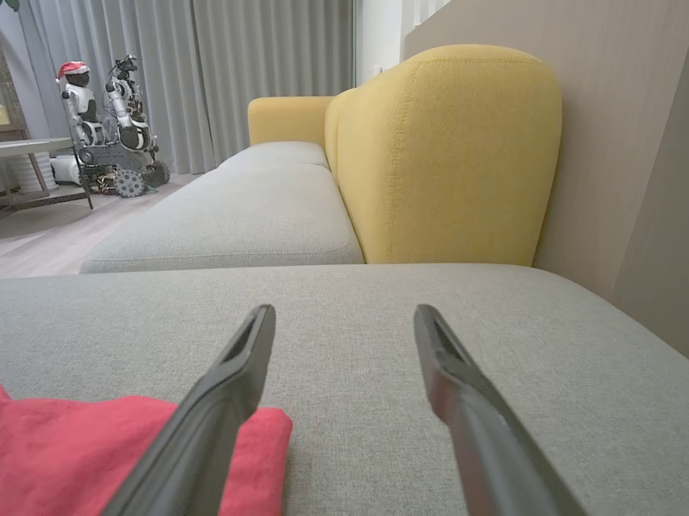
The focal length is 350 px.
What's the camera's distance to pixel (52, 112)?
about 331 cm
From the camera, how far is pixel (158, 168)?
about 301 cm
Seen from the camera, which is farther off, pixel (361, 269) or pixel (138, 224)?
pixel (138, 224)
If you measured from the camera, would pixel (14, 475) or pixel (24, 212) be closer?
pixel (14, 475)
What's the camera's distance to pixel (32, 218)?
about 216 cm
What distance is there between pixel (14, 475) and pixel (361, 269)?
about 42 cm
